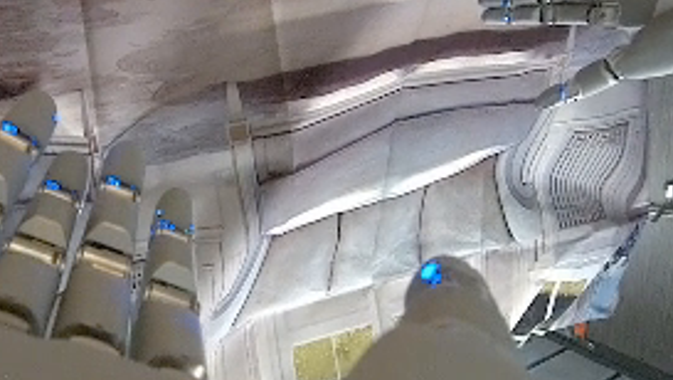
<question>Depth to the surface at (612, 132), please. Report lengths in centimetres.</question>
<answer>120.7 centimetres.</answer>
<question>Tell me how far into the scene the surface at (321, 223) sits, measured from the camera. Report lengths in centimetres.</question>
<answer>87.0 centimetres or so.</answer>
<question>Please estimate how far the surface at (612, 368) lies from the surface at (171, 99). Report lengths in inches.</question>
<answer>~92.4 inches</answer>
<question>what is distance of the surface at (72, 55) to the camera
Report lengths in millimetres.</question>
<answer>Around 564 millimetres.</answer>
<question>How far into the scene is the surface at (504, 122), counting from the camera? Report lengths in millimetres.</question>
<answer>I'd say 1030 millimetres.</answer>
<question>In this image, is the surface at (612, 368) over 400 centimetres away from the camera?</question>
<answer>No.</answer>
